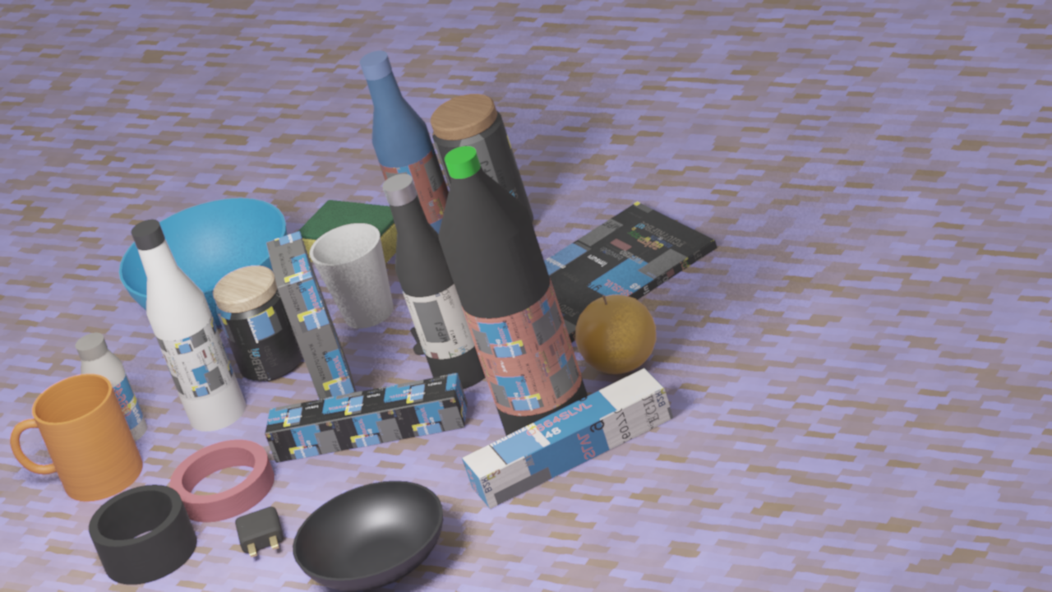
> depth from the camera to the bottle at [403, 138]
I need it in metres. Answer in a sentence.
The z-distance from the camera to the bottle at [403, 138] is 3.7 m.
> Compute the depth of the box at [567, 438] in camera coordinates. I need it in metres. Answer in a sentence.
The distance between the lens and the box at [567, 438] is 3.4 m.
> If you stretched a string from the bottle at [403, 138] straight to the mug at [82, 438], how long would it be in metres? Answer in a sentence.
Between the bottle at [403, 138] and the mug at [82, 438], the distance is 0.5 m.
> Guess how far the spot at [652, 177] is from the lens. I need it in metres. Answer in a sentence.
Seen from the camera, the spot at [652, 177] lies at a depth of 3.8 m.
